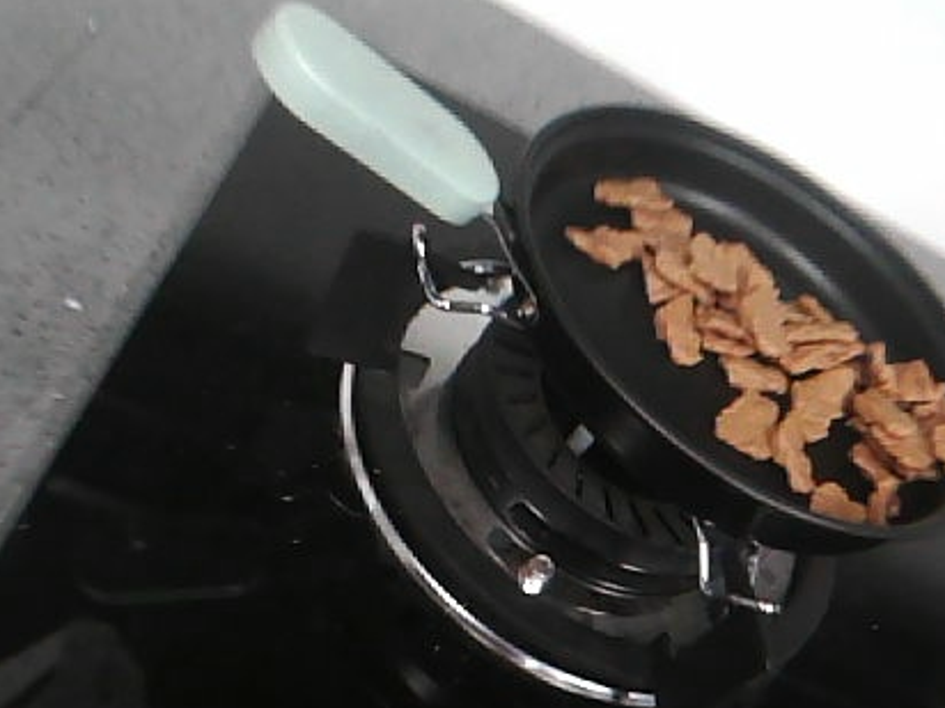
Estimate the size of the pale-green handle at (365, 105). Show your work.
Actual size: about 6.2 cm
Opposite edges: (260, 27), (493, 202)
Size in the image = sqrt((493 - 260)^2 + (202 - 27)^2) = 291 px
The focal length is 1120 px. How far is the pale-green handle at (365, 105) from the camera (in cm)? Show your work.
Distance from the camera = focal length * actual size / size in the image = 1120 * 6.2 / 291 = 23.9 cm
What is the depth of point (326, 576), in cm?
30.3
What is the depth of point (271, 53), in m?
0.23
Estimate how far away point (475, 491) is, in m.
0.33
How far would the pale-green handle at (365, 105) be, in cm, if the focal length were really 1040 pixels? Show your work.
Distance from the camera = focal length * actual size / size in the image = 1040 * 6.2 / 291 = 22.2 cm
